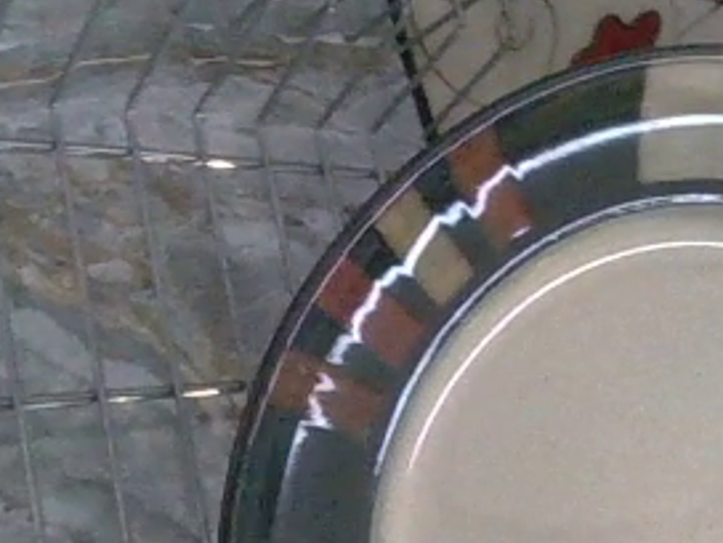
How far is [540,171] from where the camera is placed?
0.723ft

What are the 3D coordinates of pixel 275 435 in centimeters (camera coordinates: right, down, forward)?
(-1.7, 3.2, 20.1)

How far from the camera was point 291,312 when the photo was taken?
20.2 cm

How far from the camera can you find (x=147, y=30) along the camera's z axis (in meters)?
0.40

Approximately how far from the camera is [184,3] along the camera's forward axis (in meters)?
0.41

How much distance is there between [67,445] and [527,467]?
16.1cm

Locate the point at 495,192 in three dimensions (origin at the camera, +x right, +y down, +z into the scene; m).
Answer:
(0.027, -0.016, 0.217)

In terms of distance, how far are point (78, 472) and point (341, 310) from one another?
15.5 cm

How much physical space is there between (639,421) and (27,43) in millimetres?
249

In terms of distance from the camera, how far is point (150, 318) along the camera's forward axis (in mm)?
357

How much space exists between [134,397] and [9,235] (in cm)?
6.6

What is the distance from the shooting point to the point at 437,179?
21.1 centimetres

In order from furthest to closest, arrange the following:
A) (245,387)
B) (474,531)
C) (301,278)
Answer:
1. (301,278)
2. (245,387)
3. (474,531)

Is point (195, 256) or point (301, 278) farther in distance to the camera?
point (301, 278)

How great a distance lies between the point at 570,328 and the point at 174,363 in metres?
0.17

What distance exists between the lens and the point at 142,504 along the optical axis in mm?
330

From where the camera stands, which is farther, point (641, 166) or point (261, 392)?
point (641, 166)

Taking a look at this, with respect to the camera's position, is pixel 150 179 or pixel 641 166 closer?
pixel 641 166

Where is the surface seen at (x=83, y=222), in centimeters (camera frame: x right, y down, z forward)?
(-9.4, -1.6, 35.6)

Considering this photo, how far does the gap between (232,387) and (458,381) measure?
0.515 ft

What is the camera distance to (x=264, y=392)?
0.20 m

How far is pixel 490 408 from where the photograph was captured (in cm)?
22.5

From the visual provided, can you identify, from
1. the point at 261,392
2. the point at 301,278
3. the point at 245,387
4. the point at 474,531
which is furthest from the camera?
the point at 301,278
